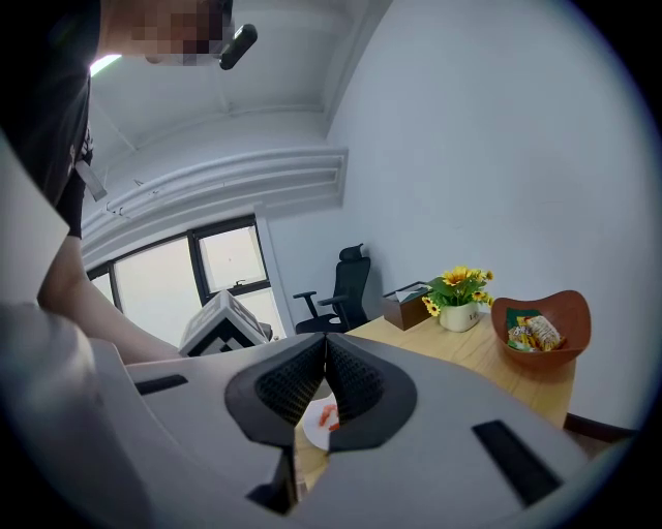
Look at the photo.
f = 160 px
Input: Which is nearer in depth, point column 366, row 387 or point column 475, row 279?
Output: point column 366, row 387
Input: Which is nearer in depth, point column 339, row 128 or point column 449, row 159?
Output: point column 449, row 159
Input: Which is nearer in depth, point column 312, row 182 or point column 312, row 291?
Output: point column 312, row 291
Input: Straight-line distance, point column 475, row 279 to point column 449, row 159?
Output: 64 cm
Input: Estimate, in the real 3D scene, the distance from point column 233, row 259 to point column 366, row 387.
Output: 213 cm
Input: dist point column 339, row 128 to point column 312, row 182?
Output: 70 cm
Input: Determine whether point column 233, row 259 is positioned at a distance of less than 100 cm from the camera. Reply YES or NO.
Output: NO
